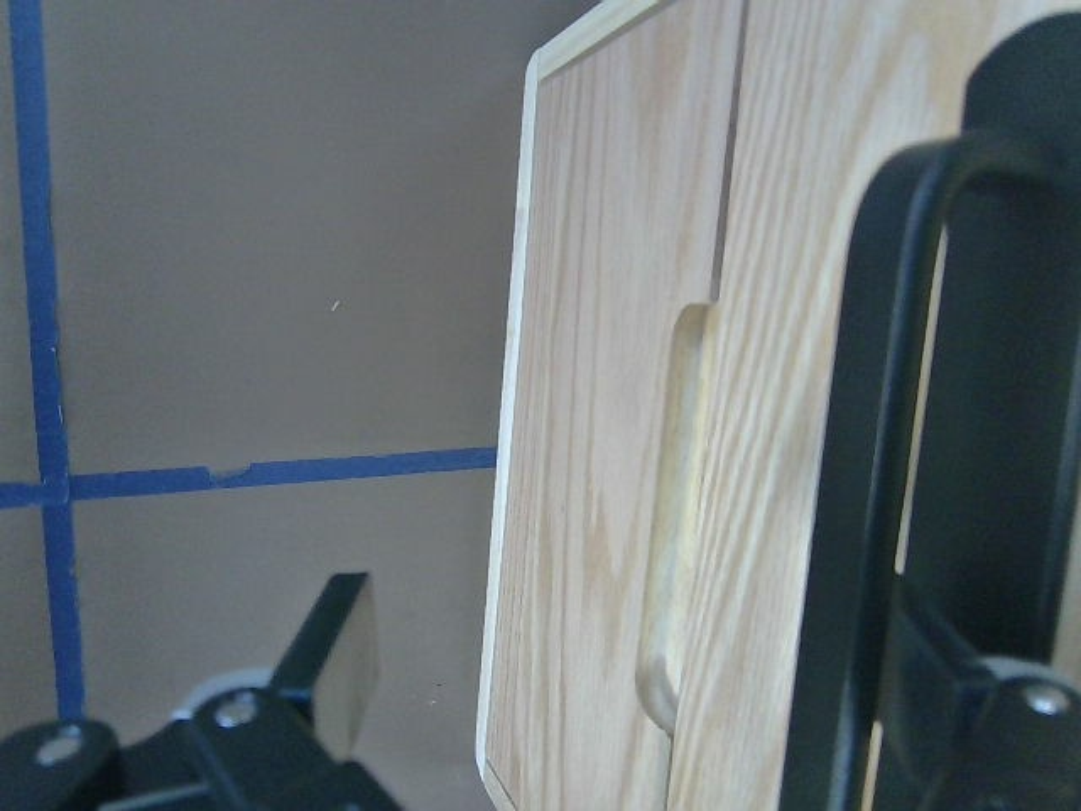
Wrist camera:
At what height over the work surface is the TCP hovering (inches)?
8.2 in.
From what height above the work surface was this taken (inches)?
13.5 in.
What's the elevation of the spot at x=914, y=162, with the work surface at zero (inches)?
9.8 in.
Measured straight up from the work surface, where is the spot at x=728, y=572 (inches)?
7.1 in.
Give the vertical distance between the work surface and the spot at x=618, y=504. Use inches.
4.7 in.
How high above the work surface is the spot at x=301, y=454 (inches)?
0.0 in.
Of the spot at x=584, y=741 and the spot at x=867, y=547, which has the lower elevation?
The spot at x=584, y=741.
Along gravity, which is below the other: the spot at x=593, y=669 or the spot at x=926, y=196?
The spot at x=593, y=669.
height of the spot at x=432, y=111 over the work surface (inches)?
0.0 in.
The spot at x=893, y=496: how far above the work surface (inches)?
10.1 in.
